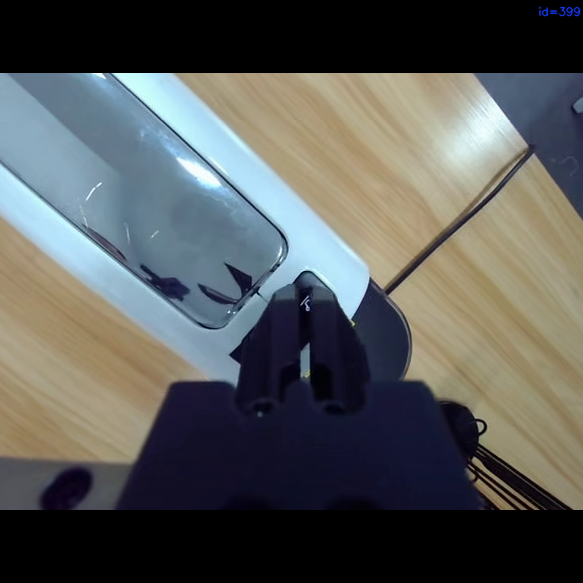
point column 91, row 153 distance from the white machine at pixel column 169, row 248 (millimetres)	42
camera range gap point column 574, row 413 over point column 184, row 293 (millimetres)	294
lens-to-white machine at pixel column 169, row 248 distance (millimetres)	116
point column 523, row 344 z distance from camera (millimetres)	392
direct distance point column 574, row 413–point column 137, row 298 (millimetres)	588
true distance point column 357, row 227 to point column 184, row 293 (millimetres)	272
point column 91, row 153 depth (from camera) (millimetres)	111
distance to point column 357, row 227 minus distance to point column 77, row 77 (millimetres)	241
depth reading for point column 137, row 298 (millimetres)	120
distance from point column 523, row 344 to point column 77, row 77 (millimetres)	503
